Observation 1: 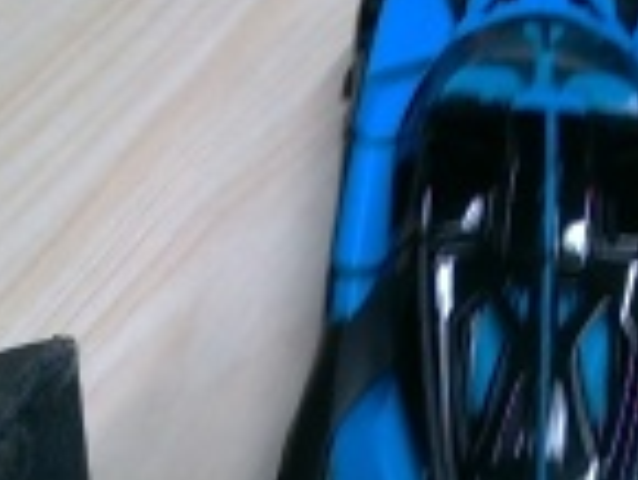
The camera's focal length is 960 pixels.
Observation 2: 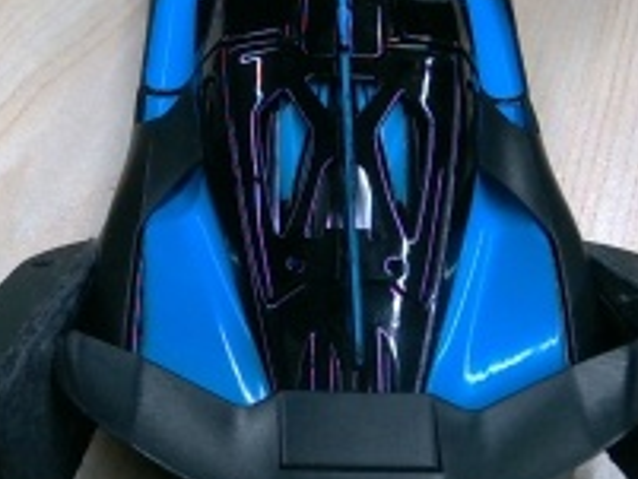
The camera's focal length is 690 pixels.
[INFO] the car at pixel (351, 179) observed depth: 8.3 centimeters
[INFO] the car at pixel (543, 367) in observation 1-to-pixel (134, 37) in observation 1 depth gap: 8.8 centimeters
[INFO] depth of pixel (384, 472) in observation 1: 11.9 centimeters
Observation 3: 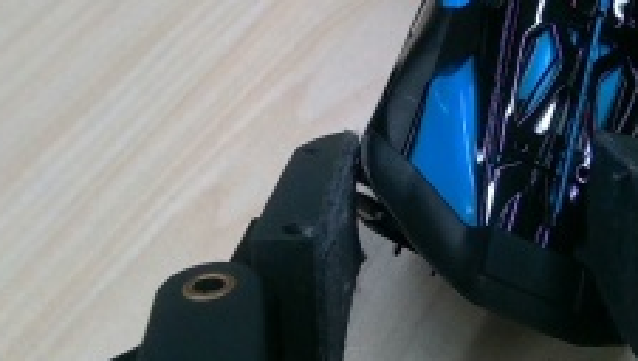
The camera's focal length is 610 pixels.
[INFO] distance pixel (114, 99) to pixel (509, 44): 14.6 centimeters
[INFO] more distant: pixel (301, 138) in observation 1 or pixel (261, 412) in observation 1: Pixel (301, 138) in observation 1
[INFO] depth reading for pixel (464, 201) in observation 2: 8.5 centimeters
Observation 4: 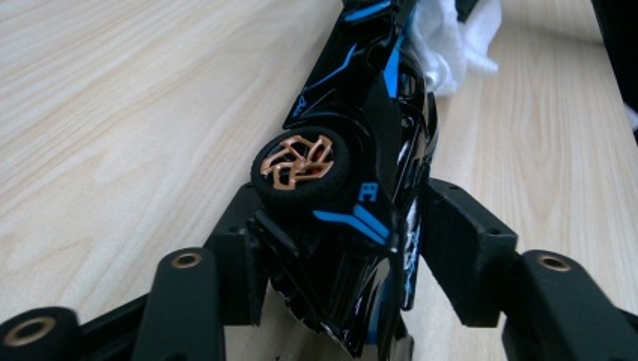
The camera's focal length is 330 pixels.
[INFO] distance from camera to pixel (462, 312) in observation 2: 7.8 centimeters
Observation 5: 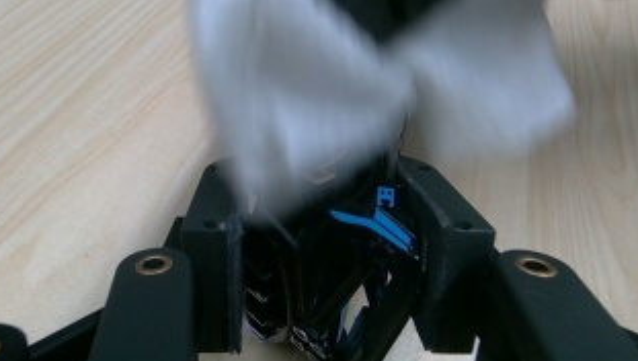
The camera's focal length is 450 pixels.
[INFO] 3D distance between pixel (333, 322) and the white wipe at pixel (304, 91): 4.6 centimeters
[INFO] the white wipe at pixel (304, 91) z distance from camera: 7.7 centimeters
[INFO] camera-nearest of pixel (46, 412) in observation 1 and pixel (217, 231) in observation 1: Pixel (46, 412) in observation 1
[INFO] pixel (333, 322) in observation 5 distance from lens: 9.0 centimeters
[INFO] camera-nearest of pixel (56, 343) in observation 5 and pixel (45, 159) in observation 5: Pixel (56, 343) in observation 5
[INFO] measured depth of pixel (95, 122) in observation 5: 16.7 centimeters
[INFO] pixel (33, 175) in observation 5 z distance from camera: 14.8 centimeters
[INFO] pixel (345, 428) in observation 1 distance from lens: 12.3 centimeters
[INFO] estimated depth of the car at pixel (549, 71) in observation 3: 9.5 centimeters
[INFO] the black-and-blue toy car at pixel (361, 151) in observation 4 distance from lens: 8.4 centimeters
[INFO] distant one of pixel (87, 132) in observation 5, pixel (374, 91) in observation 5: Pixel (87, 132) in observation 5
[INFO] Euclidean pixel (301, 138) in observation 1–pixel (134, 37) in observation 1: 4.6 centimeters
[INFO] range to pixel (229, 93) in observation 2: 8.9 centimeters
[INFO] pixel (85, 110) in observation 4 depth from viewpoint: 14.3 centimeters
